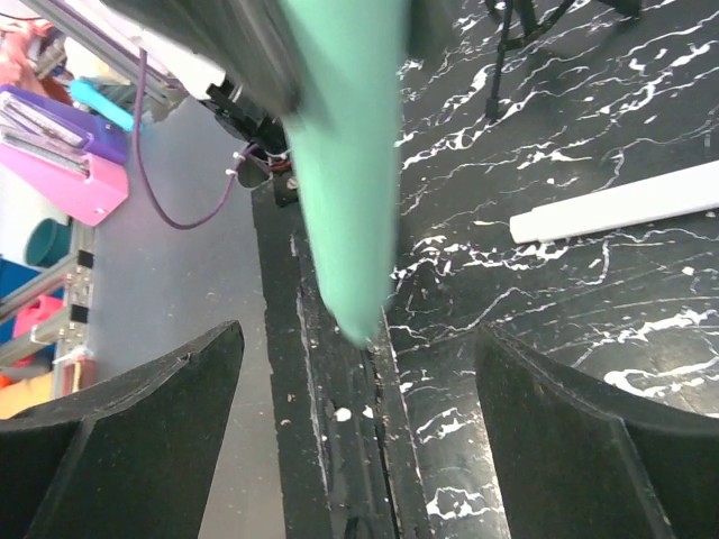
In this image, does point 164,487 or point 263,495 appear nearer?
point 164,487

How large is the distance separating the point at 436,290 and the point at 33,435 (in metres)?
0.400

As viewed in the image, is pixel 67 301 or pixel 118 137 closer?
pixel 67 301

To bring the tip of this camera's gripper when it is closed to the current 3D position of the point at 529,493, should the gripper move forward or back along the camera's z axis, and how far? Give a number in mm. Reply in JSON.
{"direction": "back", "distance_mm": 50}

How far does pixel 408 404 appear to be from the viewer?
415 mm

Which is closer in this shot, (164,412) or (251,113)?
(164,412)

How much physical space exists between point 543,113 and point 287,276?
33.6 cm

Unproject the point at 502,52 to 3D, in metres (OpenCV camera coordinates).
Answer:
(0.157, -0.244, 0.481)

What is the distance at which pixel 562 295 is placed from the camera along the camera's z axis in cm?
37.6

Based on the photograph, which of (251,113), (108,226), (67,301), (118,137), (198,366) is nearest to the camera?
(198,366)

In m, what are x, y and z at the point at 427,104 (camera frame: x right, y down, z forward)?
(0.080, -0.200, 0.519)

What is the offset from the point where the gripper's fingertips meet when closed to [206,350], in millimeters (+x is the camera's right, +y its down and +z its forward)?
(-39, 0, -34)

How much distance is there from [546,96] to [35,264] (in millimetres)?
2491

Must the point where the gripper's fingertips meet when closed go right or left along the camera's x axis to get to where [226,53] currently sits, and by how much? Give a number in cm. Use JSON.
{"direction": "left", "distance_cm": 3.0}

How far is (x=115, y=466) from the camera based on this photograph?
72 millimetres

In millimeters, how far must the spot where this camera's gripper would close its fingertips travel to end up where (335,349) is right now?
336

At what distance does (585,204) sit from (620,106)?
0.384 feet

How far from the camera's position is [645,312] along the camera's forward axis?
342mm

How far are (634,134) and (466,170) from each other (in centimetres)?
15.2

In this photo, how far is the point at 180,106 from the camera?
2.688ft

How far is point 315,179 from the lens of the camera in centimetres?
12.2

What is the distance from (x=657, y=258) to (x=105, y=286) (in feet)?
2.578

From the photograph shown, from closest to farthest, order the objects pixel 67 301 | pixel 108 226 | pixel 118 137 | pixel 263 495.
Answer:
pixel 263 495, pixel 67 301, pixel 108 226, pixel 118 137

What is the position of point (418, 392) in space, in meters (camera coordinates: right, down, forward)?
(0.055, 0.111, 0.414)

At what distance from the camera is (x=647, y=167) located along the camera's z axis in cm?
37.4

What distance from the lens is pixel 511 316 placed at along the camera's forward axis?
39.3 cm

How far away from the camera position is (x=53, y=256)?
225.6 centimetres
